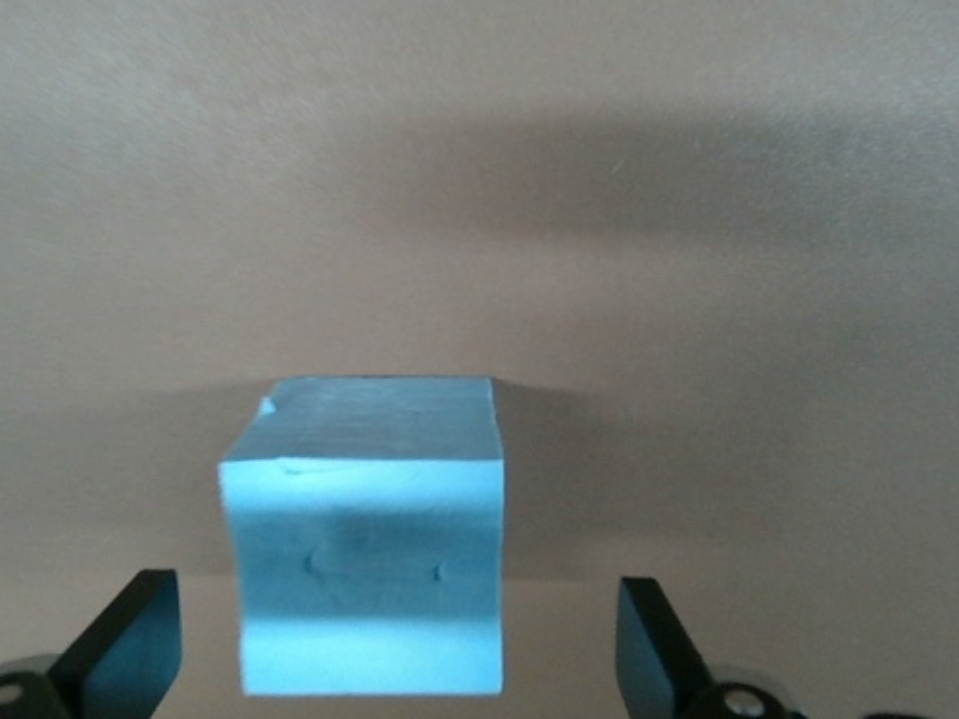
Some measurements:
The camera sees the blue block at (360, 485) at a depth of 0.157 m.
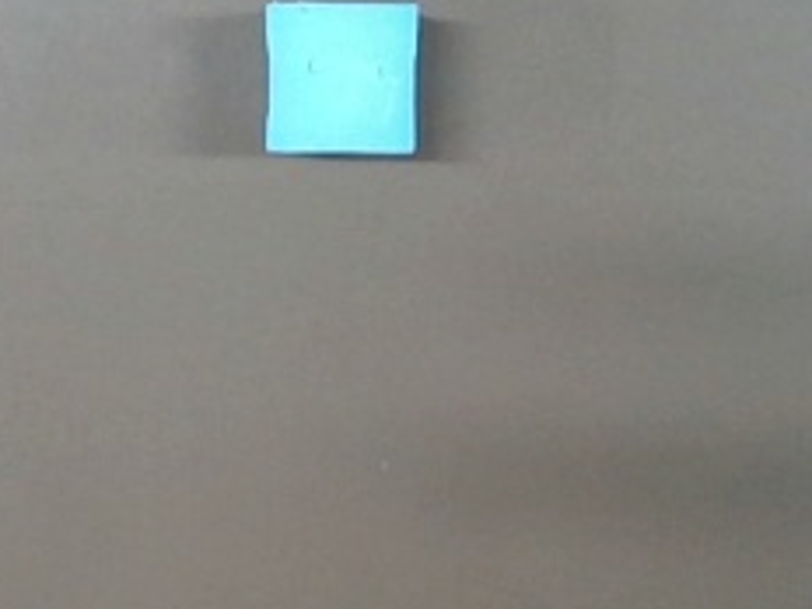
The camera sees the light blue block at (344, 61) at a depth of 0.547 m.
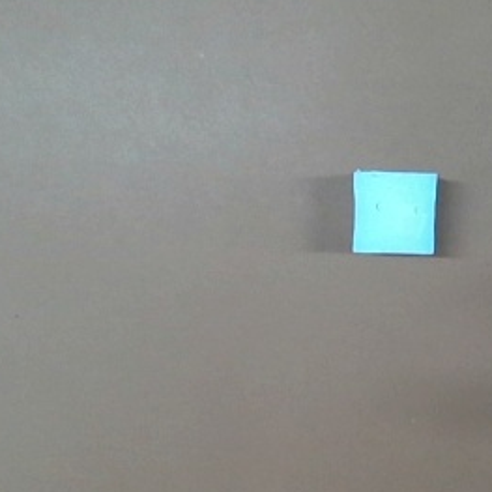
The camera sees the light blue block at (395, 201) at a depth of 0.535 m.
